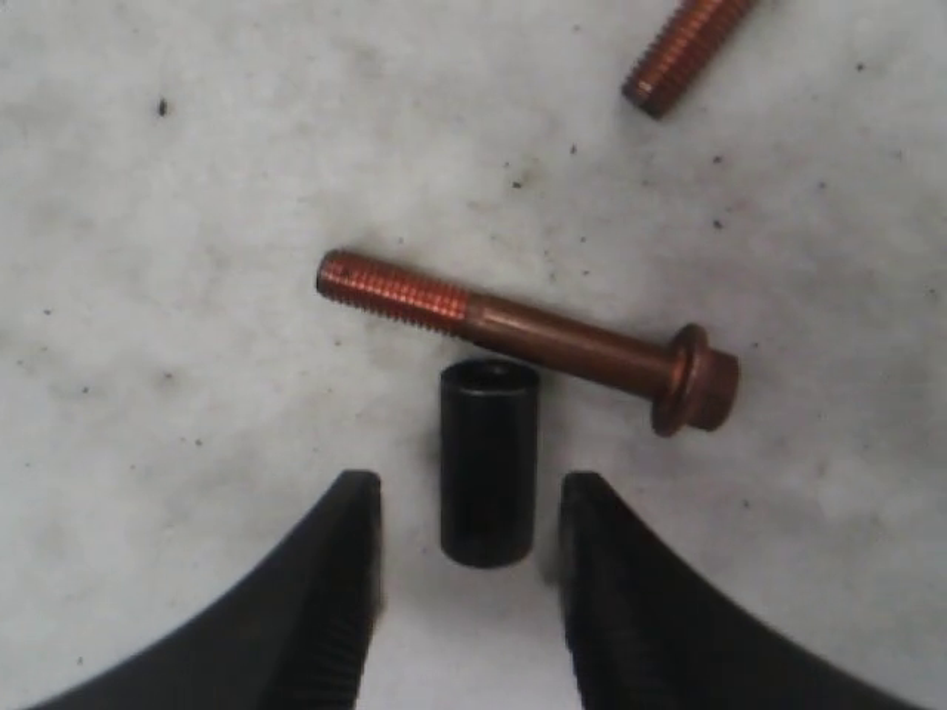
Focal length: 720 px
Prompt: How much length does the black sleeve have (millimetres)? Reply in plain English.
Response: Measured end to end, the black sleeve is approximately 38 millimetres.

Prompt: need width of the black sleeve
[millimetres] Reply in plain English.
Response: The true width of the black sleeve is 17 millimetres.

Prompt: how far away is the copper-coloured bolt from the camera in this shot
[millimetres] Reply in plain English.
Response: The distance between the lens and the copper-coloured bolt is 124 millimetres.

